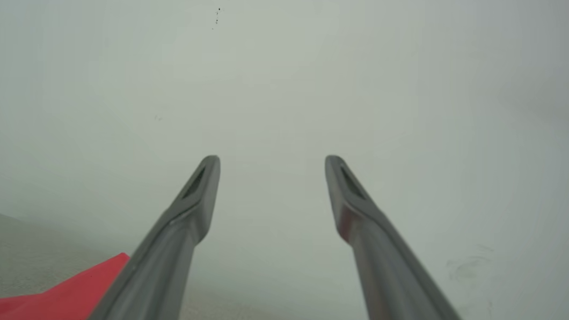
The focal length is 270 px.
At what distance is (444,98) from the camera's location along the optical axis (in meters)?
0.533

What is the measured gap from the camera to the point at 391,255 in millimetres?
68

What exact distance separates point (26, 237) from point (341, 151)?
618mm

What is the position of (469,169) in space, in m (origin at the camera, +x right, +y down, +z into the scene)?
(0.375, 0.019, 0.543)

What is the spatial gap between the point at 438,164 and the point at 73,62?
0.883 meters

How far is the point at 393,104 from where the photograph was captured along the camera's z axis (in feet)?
1.782

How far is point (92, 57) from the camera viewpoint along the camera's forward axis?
0.598m

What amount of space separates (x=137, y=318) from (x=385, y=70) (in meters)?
0.580

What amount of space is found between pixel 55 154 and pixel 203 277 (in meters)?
0.504

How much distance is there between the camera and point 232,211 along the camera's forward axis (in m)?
0.600

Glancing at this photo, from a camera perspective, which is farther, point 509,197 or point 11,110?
point 11,110

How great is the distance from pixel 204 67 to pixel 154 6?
0.623 feet

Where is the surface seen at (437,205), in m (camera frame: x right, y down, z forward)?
(0.316, 0.094, 0.555)

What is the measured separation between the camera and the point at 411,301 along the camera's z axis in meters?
0.058

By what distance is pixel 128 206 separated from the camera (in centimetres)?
62.9

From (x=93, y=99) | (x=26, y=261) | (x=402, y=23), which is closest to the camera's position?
(x=26, y=261)

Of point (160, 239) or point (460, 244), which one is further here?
point (460, 244)

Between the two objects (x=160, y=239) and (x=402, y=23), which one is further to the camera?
(x=402, y=23)

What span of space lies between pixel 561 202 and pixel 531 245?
0.345 feet

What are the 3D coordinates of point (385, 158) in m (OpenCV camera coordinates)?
(0.210, -0.003, 0.556)

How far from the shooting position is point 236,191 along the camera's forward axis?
594 mm

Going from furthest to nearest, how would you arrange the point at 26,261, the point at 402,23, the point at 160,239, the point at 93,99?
the point at 93,99 → the point at 402,23 → the point at 26,261 → the point at 160,239

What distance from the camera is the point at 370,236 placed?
2.90 inches
